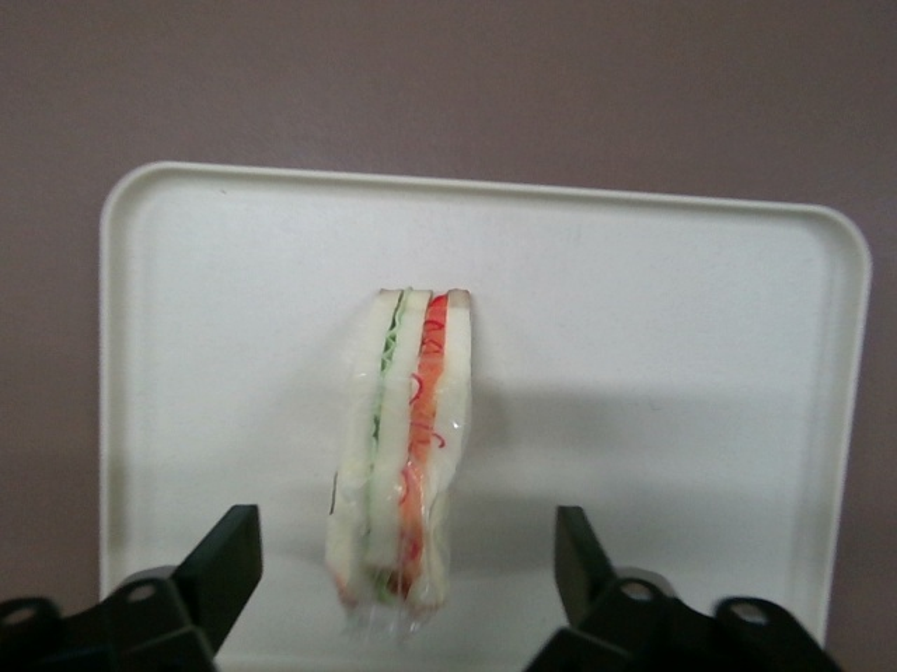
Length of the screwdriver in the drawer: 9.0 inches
(1) Approach-axis distance from fingertips to the sandwich at (407, 420), please. (in millimetres) Roughly is fine. Leave out the unit.
Solution: 48
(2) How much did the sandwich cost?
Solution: Can't tell from the photo.
(3) Give the lateral move that would center the gripper on the sandwich at (407, 420). (in millimetres) Roughly is fine.
Solution: left: 5
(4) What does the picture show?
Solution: A wrapped sandwich lies on a pale tray on a brownish surface, with two black gripper fingers at the bottom edge.
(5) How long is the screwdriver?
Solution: The screwdriver is 9.0 inches long.
(6) left or right of the gripper, the tray at (674, 349)?
Solution: right
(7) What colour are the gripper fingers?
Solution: Black.
